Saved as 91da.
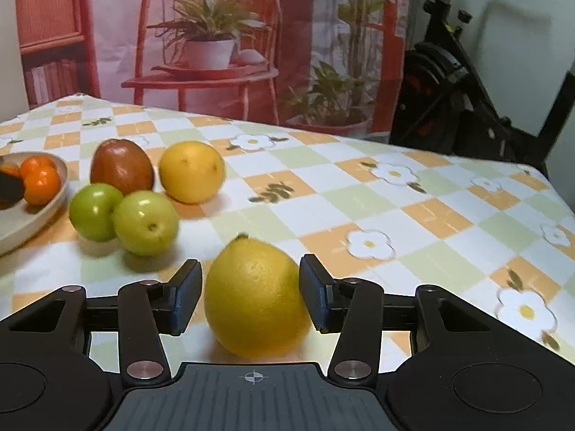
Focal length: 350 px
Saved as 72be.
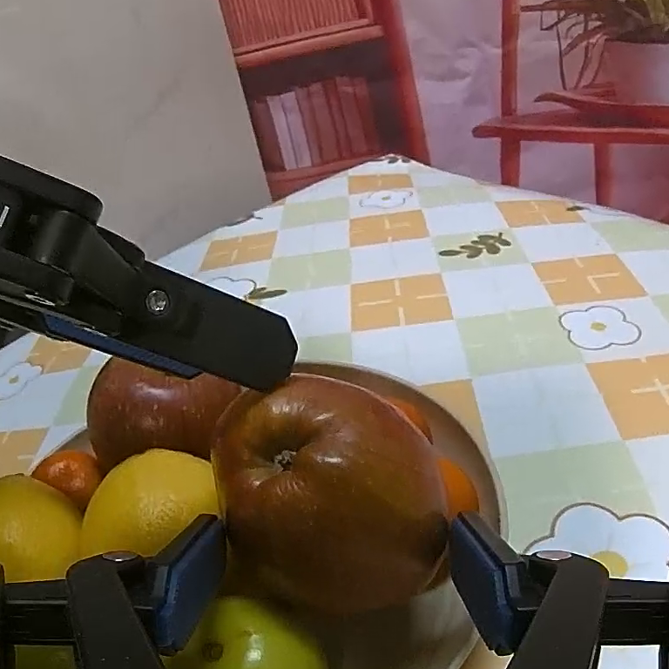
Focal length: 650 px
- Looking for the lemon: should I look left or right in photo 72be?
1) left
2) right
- 1
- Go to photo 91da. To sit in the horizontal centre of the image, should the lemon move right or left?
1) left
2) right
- 2
